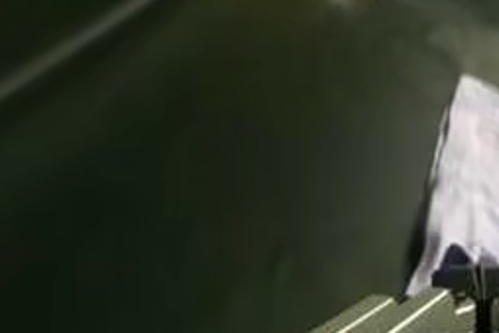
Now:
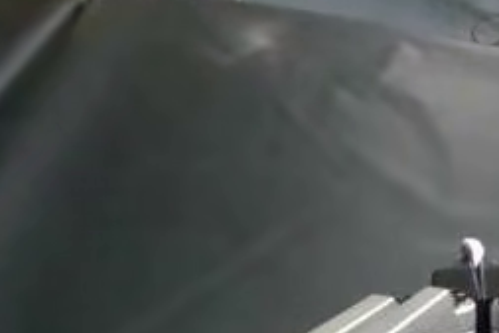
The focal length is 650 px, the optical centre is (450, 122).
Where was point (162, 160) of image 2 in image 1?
[265, 47]
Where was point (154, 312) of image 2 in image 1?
[251, 116]
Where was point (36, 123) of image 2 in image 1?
[185, 12]
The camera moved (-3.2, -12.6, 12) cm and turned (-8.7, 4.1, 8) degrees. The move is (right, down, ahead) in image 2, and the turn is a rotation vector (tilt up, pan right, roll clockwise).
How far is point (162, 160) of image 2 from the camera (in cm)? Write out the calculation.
Match in image 1: (265, 47)
Lens distortion: small
With the camera's turn undone = (265, 47) rotated by (8.7, -4.1, -8) degrees = (192, -27)
Shift in y = -27 − 160 = -187 px
Pixels from centre = -27 − 122 = -149 px
Depth = (focal length × move down − pixels from centre × move ahead) / shift = (650 × (-12.6) − (-149) × 12) / (-187) = (-8190 − (-1788)) / (-187) = -6402 / (-187) = 34.2 cm
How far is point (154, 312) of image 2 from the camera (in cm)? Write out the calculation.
Match in image 1: (251, 116)
Lens distortion: small
With the camera's turn undone = (251, 116) rotated by (8.7, -4.1, -8) degrees = (191, 48)
Shift in y = 48 − 312 = -264 px
Pixels from centre = 48 − 122 = -74 px
Depth = (focal length × move down − pixels from centre × move ahead) / shift = (650 × (-12.6) − (-74) × 12) / (-264) = (-8190 − (-888)) / (-264) = -7302 / (-264) = 27.7 cm
